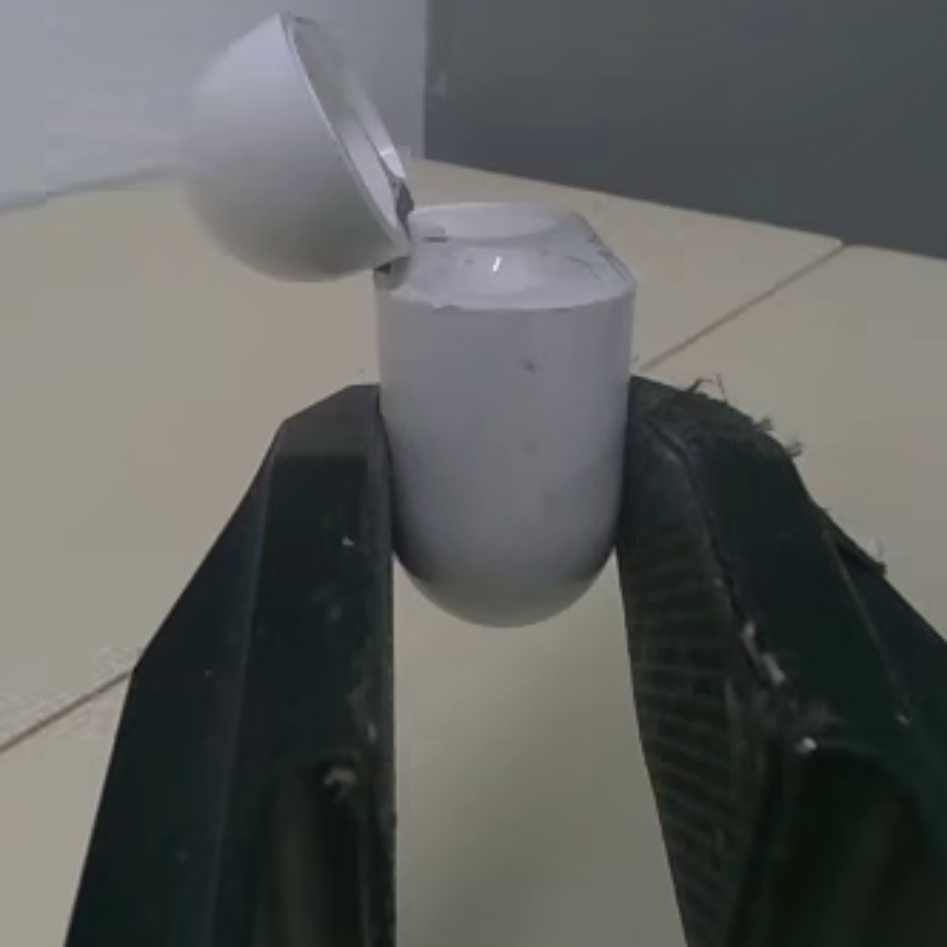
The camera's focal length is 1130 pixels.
Q: i wonder if the lid is wider than 30 millimetres
Answer yes or no.
A: No.
